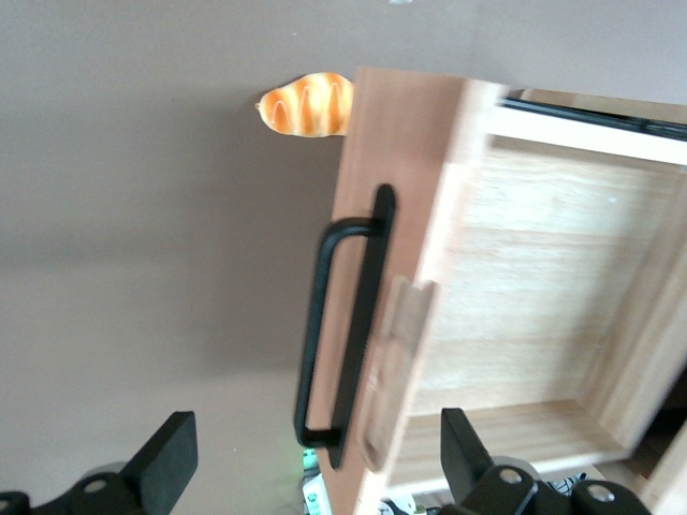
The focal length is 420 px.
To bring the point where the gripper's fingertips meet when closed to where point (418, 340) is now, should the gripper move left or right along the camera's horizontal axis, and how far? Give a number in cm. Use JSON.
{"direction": "right", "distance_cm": 4.8}

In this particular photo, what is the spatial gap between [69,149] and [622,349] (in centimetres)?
56.8

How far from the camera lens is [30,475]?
546 mm

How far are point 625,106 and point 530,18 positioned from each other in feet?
0.542

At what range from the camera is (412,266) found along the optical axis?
0.198 meters

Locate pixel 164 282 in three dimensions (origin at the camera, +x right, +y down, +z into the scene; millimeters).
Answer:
(-211, 22, 482)

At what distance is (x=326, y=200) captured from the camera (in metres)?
0.494

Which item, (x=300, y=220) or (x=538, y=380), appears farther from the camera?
(x=300, y=220)

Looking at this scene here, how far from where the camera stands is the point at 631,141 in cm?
23.8

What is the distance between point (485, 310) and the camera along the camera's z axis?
0.358m

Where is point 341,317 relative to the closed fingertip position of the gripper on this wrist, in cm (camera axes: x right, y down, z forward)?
(0.9, -1.7, 11.3)

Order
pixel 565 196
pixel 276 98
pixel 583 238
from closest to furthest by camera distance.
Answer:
1. pixel 565 196
2. pixel 583 238
3. pixel 276 98

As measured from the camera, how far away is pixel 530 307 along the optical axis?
0.372m

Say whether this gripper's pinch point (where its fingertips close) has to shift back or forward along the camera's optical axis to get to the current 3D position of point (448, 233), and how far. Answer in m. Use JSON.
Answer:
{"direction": "forward", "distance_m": 0.024}

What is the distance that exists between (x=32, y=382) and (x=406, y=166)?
52.6 cm

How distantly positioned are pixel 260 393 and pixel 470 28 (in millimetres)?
531

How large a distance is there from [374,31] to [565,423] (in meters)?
0.446

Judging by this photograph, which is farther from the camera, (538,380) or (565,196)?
(538,380)

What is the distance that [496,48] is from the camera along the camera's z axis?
0.473 metres

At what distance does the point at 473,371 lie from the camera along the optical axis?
389 mm

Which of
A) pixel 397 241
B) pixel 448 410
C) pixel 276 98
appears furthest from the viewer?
pixel 276 98

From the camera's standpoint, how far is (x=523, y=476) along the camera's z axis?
0.102m

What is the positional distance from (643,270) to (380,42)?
1.125ft

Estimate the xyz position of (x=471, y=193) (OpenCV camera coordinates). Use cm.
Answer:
(5.4, -3.0, 18.1)

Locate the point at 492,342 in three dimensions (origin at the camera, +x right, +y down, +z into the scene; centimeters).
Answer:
(13.2, 7.2, 37.8)

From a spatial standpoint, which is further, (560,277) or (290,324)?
(290,324)

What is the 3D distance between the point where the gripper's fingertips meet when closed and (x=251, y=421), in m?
0.498
